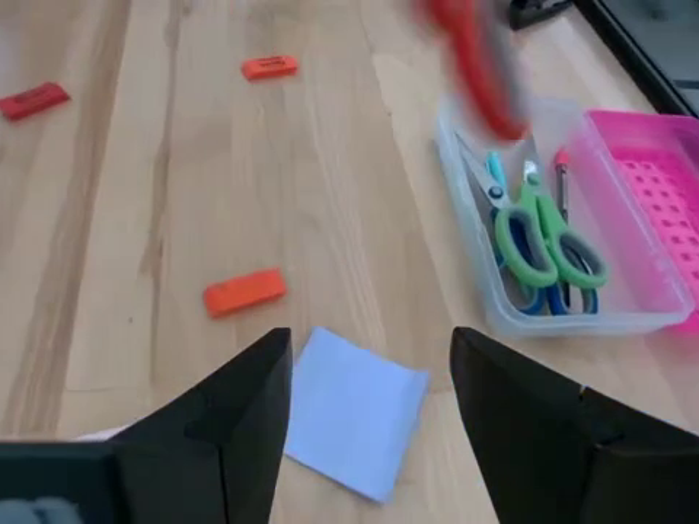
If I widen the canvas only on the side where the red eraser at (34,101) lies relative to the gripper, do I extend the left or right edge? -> left
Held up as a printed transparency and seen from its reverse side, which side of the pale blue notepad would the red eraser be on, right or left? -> right
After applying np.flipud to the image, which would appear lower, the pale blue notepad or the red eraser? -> the red eraser
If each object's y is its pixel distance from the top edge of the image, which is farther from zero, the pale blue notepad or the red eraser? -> the pale blue notepad
